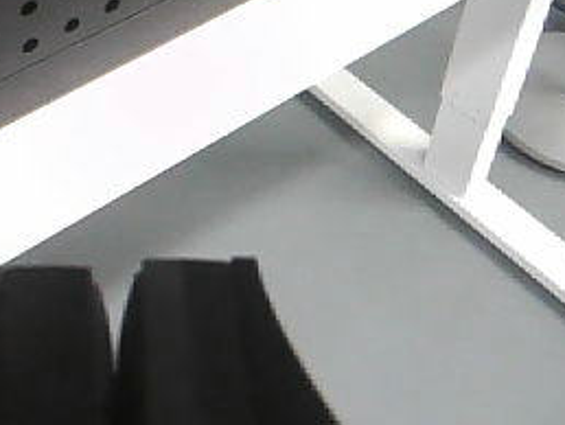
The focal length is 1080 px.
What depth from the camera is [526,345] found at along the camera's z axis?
4.444 feet

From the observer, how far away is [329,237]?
1425 millimetres

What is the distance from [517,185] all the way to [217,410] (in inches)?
57.15

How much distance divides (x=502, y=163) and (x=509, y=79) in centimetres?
39.0

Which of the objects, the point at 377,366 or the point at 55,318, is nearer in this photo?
the point at 55,318

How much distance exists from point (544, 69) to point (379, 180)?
312 mm

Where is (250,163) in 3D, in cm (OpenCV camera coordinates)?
(-4.2, -6.6, 149.3)

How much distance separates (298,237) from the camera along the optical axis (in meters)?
1.420

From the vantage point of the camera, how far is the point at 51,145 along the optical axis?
346 mm

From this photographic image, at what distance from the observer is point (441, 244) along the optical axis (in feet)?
4.718

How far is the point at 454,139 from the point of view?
4.529ft

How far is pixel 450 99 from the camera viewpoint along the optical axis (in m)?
1.334

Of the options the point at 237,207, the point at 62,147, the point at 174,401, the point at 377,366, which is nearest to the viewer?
the point at 174,401

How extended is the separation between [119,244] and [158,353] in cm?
130.4

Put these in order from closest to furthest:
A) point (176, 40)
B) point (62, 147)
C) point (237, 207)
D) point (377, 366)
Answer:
point (62, 147)
point (176, 40)
point (377, 366)
point (237, 207)

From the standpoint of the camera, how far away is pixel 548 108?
1.571 m

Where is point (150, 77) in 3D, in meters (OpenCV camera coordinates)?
(-0.045, -0.046, 0.368)

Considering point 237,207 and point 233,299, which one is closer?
point 233,299

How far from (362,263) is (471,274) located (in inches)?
5.20

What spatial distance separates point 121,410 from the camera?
90 millimetres

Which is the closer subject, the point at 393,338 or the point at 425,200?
the point at 393,338

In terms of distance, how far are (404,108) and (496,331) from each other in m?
0.370

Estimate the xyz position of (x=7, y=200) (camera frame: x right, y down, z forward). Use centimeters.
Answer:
(-8.5, -0.3, 33.2)
